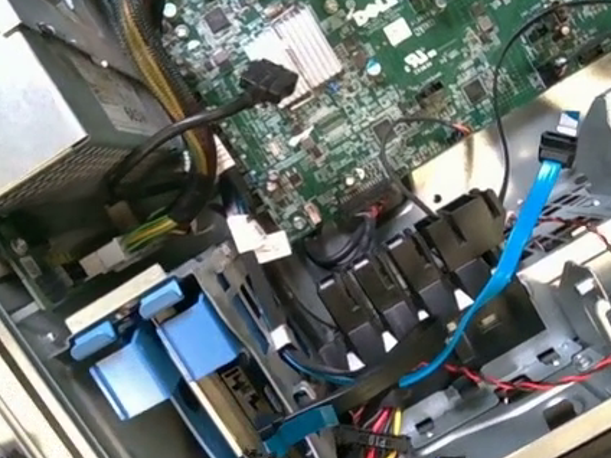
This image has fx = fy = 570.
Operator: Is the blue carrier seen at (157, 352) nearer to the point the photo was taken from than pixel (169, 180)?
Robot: Yep.
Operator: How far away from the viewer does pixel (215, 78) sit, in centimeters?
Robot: 34.4
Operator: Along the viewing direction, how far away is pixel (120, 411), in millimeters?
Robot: 219
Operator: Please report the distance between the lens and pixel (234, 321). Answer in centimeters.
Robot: 22.8
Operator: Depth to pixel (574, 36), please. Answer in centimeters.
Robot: 34.0
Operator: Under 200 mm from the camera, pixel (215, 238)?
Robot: Nope.
